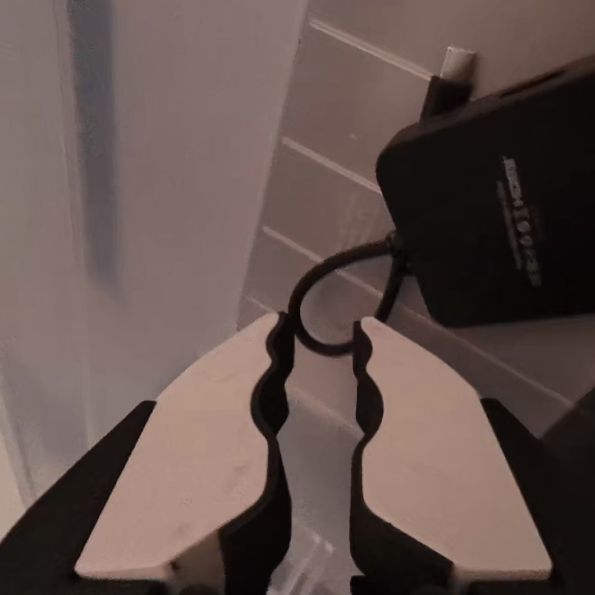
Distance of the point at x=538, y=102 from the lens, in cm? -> Approximately 10.4cm
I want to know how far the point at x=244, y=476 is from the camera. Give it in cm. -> Approximately 7.4cm
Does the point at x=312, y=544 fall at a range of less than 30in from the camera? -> Yes
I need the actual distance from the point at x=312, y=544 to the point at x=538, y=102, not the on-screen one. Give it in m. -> Approximately 0.258m
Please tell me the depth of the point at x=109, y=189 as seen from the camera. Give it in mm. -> Approximately 221mm
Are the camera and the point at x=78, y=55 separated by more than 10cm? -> Yes
